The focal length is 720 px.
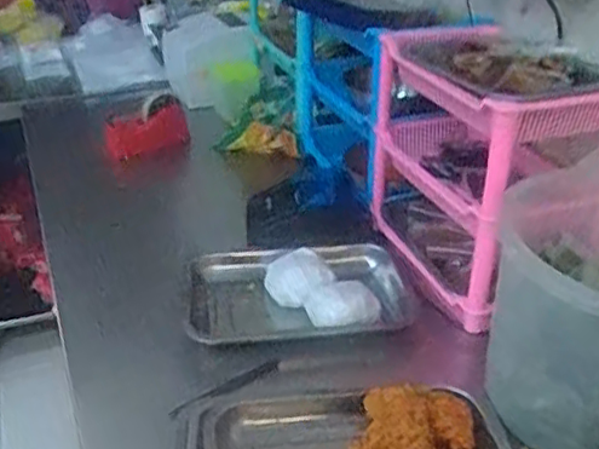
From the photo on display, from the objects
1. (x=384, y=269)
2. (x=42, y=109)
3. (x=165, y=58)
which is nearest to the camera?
(x=384, y=269)

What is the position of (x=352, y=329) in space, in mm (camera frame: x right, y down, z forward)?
(69, 135, 922)

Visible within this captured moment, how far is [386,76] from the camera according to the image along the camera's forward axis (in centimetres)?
104.6

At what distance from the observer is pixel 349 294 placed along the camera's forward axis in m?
0.962

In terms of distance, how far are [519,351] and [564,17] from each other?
0.457m

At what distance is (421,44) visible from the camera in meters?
0.997

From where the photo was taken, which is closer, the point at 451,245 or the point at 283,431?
the point at 283,431

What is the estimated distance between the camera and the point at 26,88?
65.29 inches

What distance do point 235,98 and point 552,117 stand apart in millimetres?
938

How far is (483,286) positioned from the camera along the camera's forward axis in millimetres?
882

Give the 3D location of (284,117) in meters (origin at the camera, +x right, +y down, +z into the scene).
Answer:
(-0.029, -0.213, 1.425)

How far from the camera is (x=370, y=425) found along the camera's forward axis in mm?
746

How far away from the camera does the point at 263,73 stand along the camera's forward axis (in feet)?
5.192

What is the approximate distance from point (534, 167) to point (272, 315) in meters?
0.401

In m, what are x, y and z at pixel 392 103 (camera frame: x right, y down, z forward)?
(0.140, -0.182, 1.070)

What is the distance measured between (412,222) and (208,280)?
0.312 m

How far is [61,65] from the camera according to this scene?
5.795 ft

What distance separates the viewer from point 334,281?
3.239ft

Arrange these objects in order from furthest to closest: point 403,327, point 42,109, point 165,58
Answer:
point 165,58 > point 42,109 > point 403,327

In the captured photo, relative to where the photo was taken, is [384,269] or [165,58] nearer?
[384,269]

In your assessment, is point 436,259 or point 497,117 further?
point 436,259

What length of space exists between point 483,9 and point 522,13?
0.061 meters

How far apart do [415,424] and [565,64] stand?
500 mm
